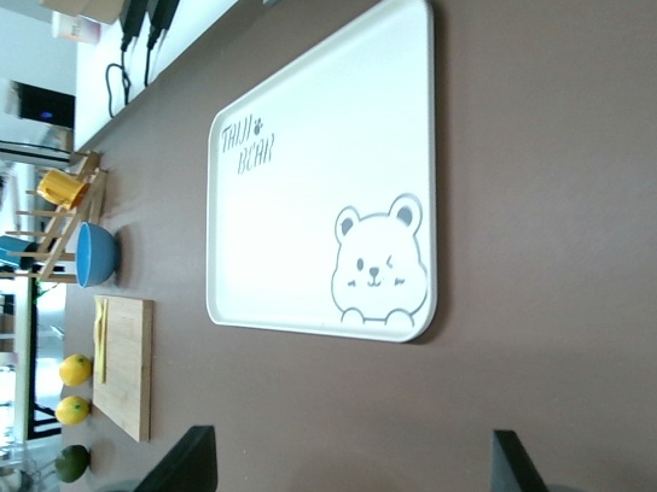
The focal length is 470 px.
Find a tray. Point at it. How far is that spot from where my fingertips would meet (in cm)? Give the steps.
Where the fingertips would meet: at (357, 439), depth ≈ 16.4 cm
Tray: at (321, 228), depth ≈ 43.0 cm
Forward = object depth - fingertip depth = 43.0 - 16.4 = 26.6 cm
Right of the fingertips ≈ -5.0 cm
Down from the fingertips ≈ -9.8 cm
Total distance = √(forward² + right² + down²) = √(26.6² + (-5.0)² + (-9.8)²) = 28.8 cm
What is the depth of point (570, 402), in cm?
25.8
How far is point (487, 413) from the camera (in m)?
0.30
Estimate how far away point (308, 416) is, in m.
0.44
